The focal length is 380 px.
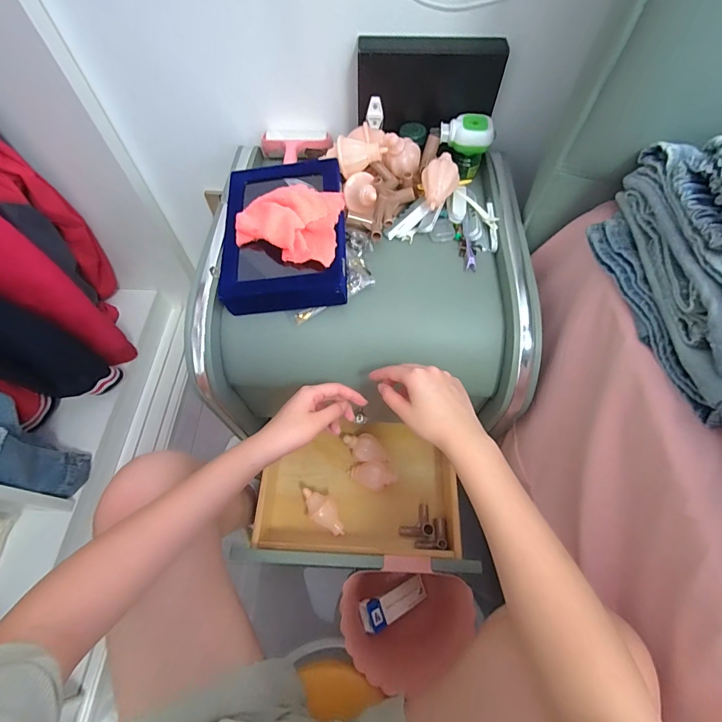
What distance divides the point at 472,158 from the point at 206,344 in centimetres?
49.1

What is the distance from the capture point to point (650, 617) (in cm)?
35.4

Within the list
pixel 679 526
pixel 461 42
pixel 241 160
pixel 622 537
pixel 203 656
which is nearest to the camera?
pixel 679 526

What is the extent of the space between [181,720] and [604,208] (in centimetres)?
76.3

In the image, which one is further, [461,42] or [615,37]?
[461,42]

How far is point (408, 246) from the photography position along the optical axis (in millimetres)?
542

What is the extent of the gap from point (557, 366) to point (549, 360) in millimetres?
20

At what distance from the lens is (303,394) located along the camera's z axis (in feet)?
1.393

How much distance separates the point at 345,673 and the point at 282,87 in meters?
0.921

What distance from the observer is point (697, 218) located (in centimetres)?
31.7

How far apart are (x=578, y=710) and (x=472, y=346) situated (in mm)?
364

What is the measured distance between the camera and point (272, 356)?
0.538 meters

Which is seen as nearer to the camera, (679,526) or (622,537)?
(679,526)

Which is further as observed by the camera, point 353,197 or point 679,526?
point 353,197

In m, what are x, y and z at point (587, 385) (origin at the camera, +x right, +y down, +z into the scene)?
(0.255, 0.027, 0.428)

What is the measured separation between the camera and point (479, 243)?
1.770 ft

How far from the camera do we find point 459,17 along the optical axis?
0.490 m

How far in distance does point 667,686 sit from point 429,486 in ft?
1.302

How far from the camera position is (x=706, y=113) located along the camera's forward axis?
0.419m

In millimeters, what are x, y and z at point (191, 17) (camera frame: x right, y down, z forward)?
(-314, -639, 679)

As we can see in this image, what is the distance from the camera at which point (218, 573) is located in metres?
0.479

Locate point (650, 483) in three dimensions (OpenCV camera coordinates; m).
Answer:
(0.264, 0.111, 0.350)

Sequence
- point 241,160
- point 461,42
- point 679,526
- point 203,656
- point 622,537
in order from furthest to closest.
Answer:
point 241,160 → point 461,42 → point 203,656 → point 622,537 → point 679,526
